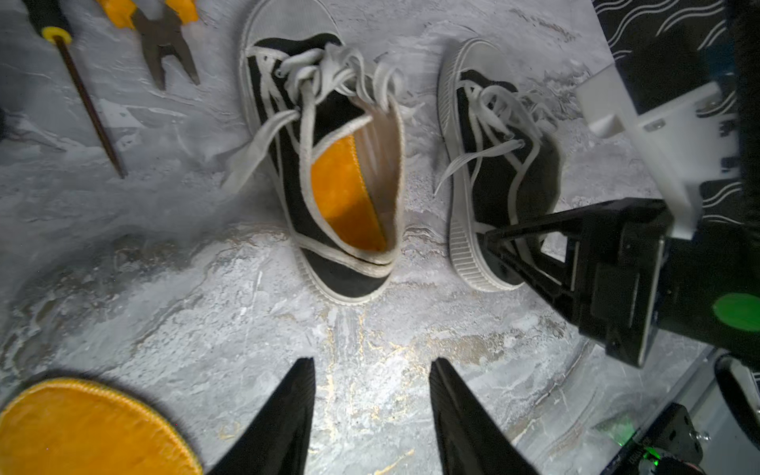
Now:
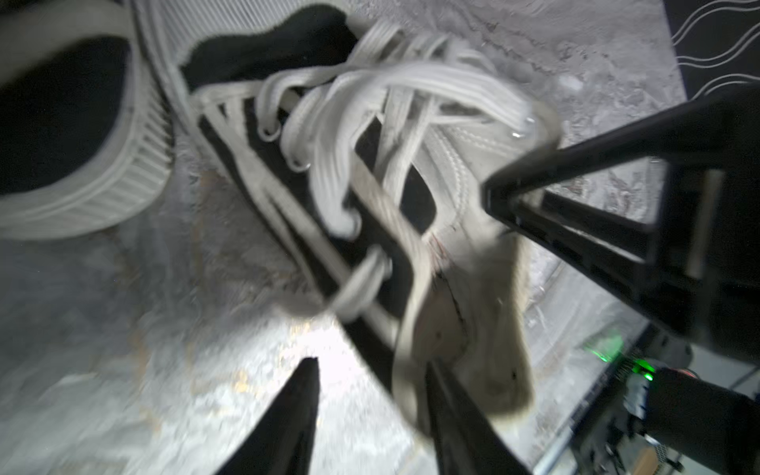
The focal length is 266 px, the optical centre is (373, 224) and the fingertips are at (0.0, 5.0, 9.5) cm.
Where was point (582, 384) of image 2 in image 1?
[599, 460]
